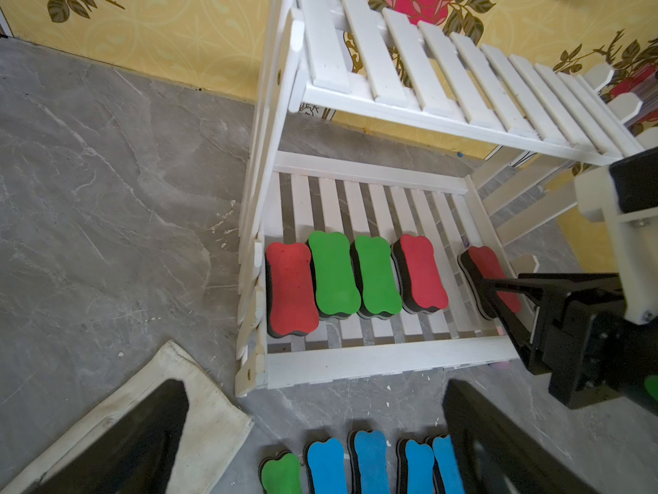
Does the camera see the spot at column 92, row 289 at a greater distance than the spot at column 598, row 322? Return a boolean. true
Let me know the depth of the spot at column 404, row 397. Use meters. 0.369 m
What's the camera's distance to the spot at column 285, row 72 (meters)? 0.119 m
